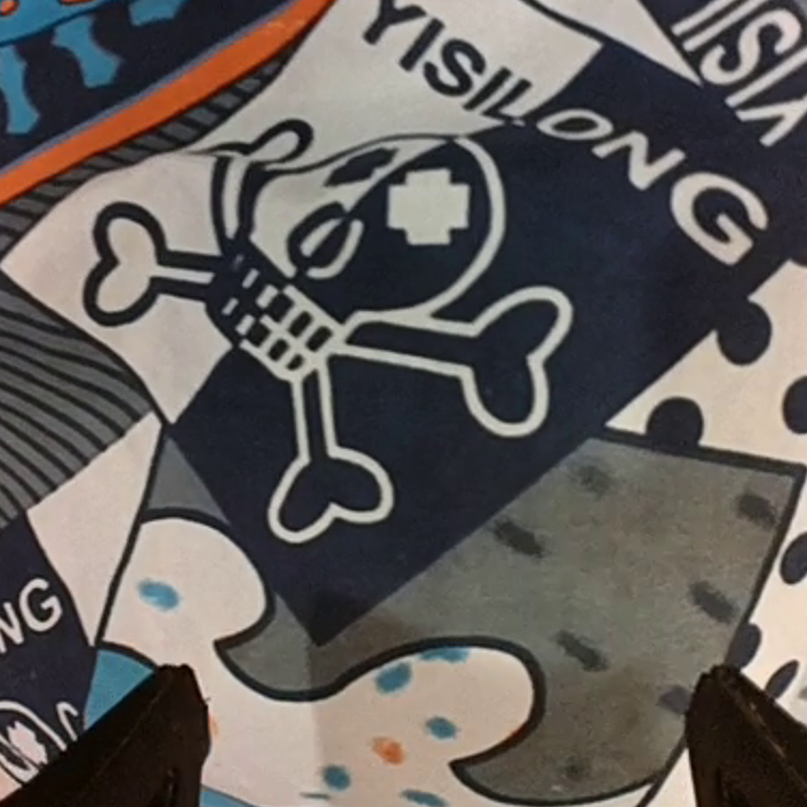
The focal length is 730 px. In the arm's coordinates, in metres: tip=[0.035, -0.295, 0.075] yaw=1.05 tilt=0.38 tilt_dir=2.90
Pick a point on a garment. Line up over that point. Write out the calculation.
Garment: pixel (342, 260)
Spot straight below the gripper: (461, 635)
Error right in the picture: about -0.021 m
Error up in the picture: about 0.063 m
Picture right, in the arm's axes = (cos(yaw), sin(yaw)) = (cos(1.05), sin(1.05)) = (0.498, 0.867)
Picture up, in the arm's axes = (-sin(yaw), cos(yaw)) = (-0.867, 0.498)
Move = error right * picture right + error up * picture up = -0.021 * (0.498, 0.867) + 0.063 * (-0.867, 0.498) = (-0.065, 0.013) m
Goal = tip + move = (0.035, -0.295) + (-0.065, 0.013) = (-0.030, -0.282) m
Length of the move = sqrt((-0.065)^2 + 0.013^2) = 0.066 m
Lined up to begin with (within 0.02 m)? 0.066 >= 0.02, so no
